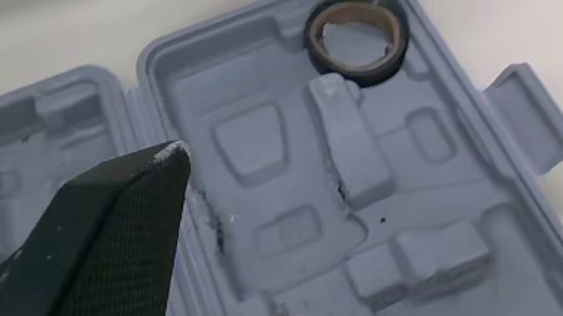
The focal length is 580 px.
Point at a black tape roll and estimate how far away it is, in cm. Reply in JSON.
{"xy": [386, 15], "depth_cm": 24.9}
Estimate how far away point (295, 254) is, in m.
0.215
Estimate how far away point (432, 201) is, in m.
0.217
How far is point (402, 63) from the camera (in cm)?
24.4
